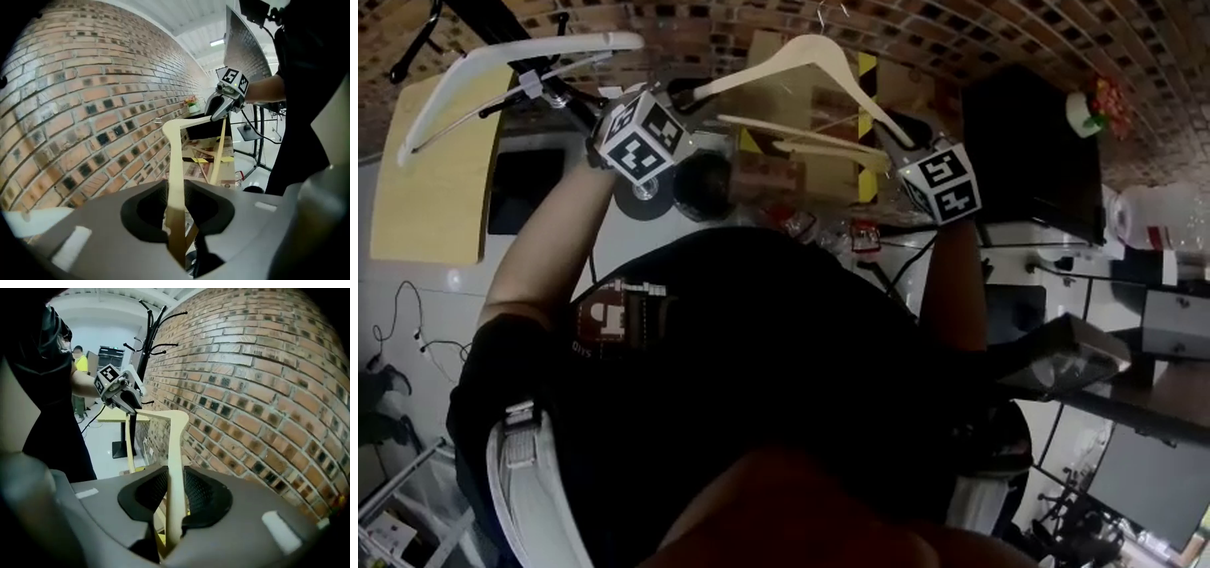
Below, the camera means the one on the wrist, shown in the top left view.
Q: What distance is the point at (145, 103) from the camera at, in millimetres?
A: 448
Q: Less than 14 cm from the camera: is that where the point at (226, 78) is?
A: No.
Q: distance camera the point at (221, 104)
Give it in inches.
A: 9.7
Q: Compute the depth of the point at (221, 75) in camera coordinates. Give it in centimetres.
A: 139.1
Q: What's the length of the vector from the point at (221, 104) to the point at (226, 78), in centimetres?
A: 9.7
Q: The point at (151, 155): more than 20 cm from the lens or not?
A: Yes.
